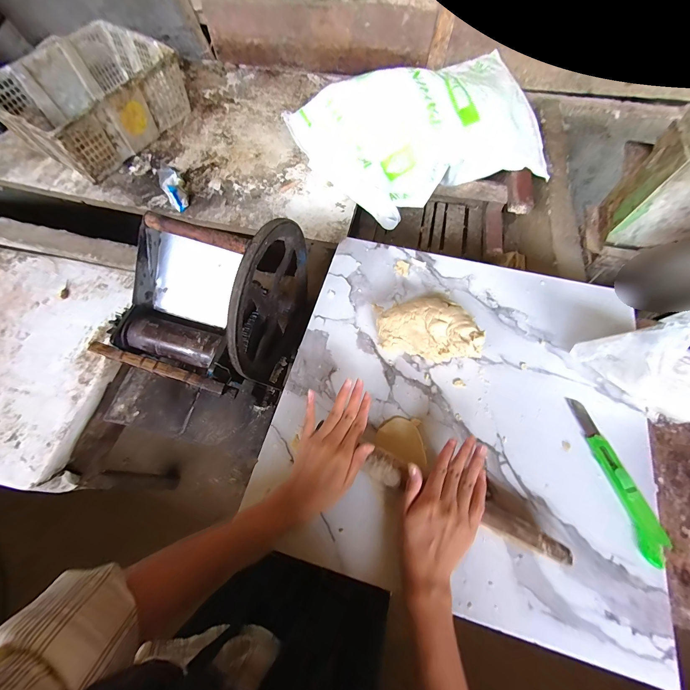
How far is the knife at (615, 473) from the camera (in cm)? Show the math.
Edge pixels: (579, 402), (660, 569)
True span across the view ≈ 23.3 cm
Span in pixels = √((660 − 579)² + (569 − 402)²) = 186 px
Focal length ≈ 300 px
Depth = focal length × true span ÷ span in pixels = 300 × 23.3 ÷ 186 = 37.6 cm
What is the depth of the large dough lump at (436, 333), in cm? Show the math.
Edge pixels: (380, 347), (483, 331)
True span across the view ≈ 15.3 cm
Span in pixels = √((483 − 380)² + (347 − 331)²) = 104 px
Depth = focal length × true span ÷ span in pixels = 300 × 15.3 ÷ 104 = 44.1 cm
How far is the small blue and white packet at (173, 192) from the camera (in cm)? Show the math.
Edge pixels: (162, 166), (186, 208)
True span across the view ≈ 13.9 cm
Span in pixels = √((186 − 162)² + (208 − 166)²) = 48 px
Depth = focal length × true span ÷ span in pixels = 300 × 13.9 ÷ 48 = 86.9 cm
